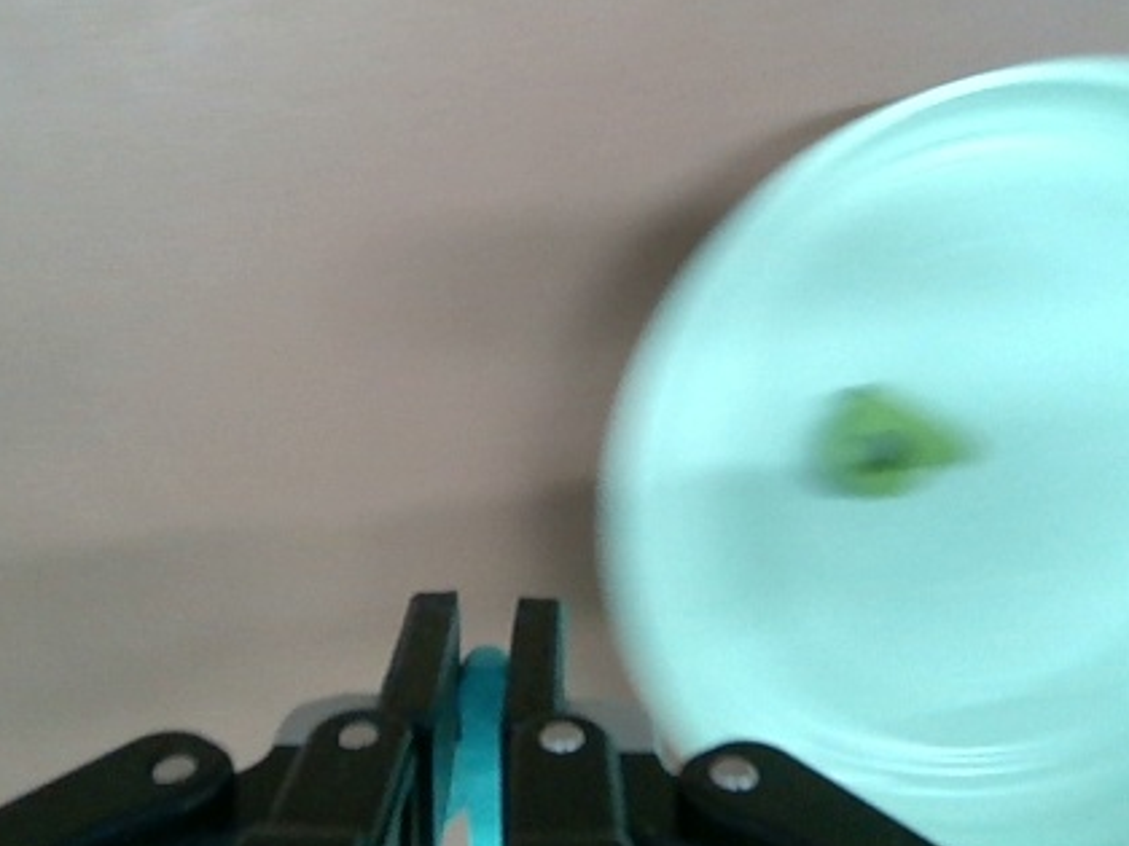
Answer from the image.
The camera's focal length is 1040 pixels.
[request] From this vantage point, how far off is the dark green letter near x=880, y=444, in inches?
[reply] 9.8 inches
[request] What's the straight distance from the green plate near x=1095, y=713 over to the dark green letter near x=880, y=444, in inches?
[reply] 3.9 inches
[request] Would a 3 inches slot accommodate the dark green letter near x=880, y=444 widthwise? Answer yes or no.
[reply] Yes
